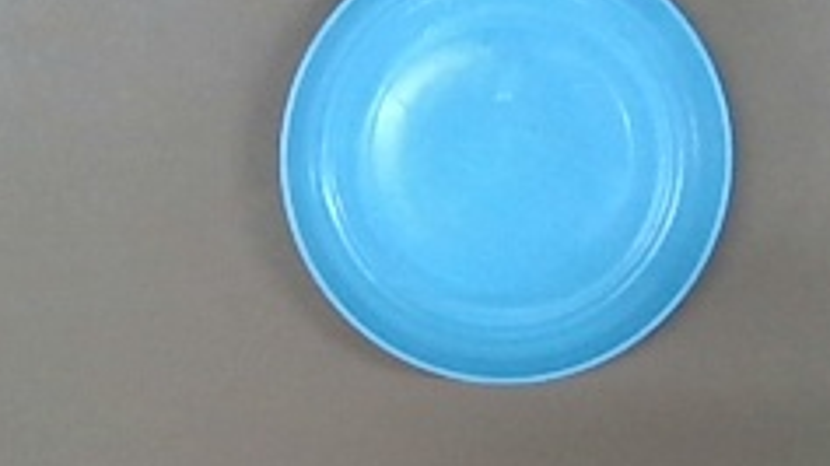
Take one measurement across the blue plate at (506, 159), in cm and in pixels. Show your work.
Actual size ~ 20.1 cm
Edge pixels: (278, 157), (733, 157)
Size in pixels = 733 - 278 = 455 px
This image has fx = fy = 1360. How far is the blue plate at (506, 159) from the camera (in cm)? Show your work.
Distance = focal length * actual size / size in pixels = 1360 * 20.1 / 455 = 60.1 cm
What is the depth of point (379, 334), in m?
0.61
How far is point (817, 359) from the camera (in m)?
0.64
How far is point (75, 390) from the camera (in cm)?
62.6
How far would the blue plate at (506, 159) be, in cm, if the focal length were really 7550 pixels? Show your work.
Distance = focal length * actual size / size in pixels = 7550 * 20.1 / 455 = 333.5 cm
